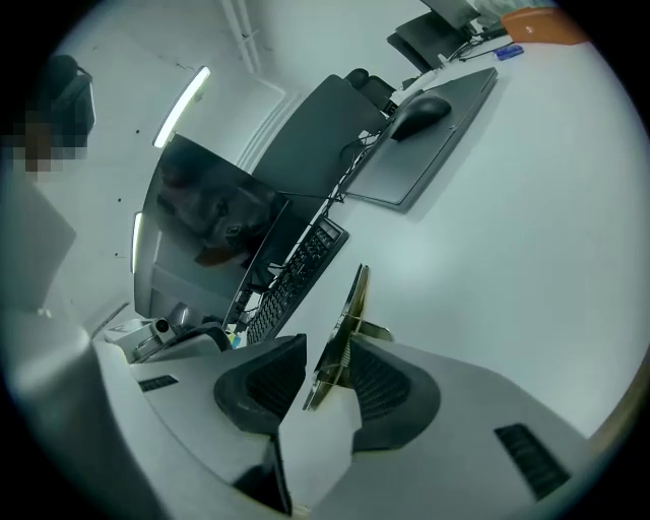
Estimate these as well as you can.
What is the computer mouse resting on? The mouse is resting on top of a flat, dark grey device that looks like a laptop.
Could you estimate how far the dark monitor at (x=203, y=235) is from the camera? Roughly is fine. From the lens, the dark monitor at (x=203, y=235) is about 32 centimeters away.
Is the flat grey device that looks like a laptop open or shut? It is shut and lying flat on the desk.
Tell me the distance from the viewpoint to pixel (x=274, y=207). Roughly is fine. By my estimate, pixel (x=274, y=207) is 35 centimeters from the camera.
how far is it pixel (x=445, y=302) to the dark monitor at (x=203, y=235)
Roughly is fine. distance from pixel (x=445, y=302) to the dark monitor at (x=203, y=235) is roughly 47 centimeters
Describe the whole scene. A gripper with two dark, ridged fingertips is above a white desk in an office, with a thin, gold-edged object between its fingers. On the desk are a black keyboard, a monitor, cables and a flat grey laptop-like device with a mouse on it. More dark office equipment and bright strip lights can be seen in the background.
What's the distance to pixel (x=424, y=317) from the camera position? Roughly is fine. Looking through the camera, pixel (x=424, y=317) is about 10 centimeters away.
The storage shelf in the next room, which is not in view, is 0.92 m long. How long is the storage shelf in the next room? The storage shelf in the next room is 0.92 m long.
